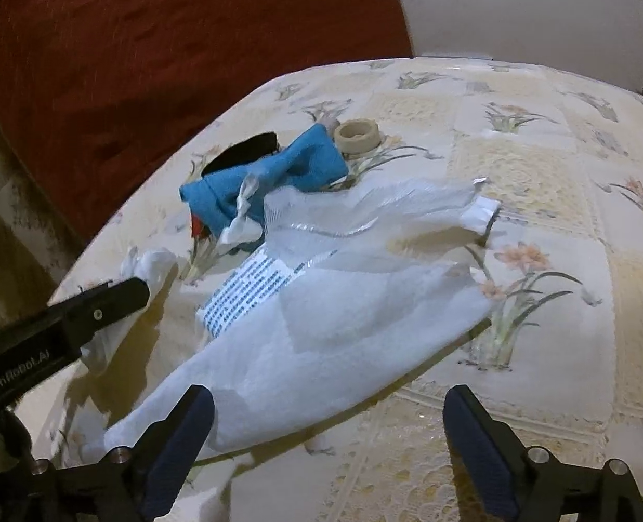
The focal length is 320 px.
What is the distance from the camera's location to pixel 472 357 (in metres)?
0.117

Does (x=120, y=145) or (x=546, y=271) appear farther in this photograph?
(x=120, y=145)

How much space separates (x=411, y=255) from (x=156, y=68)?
0.663 m

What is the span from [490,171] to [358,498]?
206mm

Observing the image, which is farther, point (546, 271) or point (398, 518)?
point (546, 271)

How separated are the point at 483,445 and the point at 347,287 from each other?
8.5 cm

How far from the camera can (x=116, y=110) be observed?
480 millimetres

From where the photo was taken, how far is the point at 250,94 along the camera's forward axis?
0.501m

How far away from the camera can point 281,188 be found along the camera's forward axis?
19.2cm

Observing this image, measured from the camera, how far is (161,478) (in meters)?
0.060

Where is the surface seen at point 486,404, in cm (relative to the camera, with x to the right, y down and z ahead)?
(6.4, 5.4, 10.2)

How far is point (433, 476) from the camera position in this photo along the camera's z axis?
91 millimetres

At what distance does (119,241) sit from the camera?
0.283 m

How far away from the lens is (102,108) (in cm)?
45.6

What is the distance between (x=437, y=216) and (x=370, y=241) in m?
0.039

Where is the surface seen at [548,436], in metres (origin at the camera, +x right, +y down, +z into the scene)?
(0.086, 0.063, 0.084)

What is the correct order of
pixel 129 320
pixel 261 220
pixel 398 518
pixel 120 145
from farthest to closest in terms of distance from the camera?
pixel 120 145 → pixel 261 220 → pixel 129 320 → pixel 398 518

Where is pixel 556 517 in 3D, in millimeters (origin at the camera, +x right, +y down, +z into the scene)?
(49, 51, 35)

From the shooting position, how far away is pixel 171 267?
217mm

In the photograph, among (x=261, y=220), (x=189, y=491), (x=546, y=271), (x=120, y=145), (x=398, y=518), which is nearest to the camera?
(x=398, y=518)

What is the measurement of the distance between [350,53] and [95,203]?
0.991 meters

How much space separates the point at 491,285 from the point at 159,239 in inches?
9.87
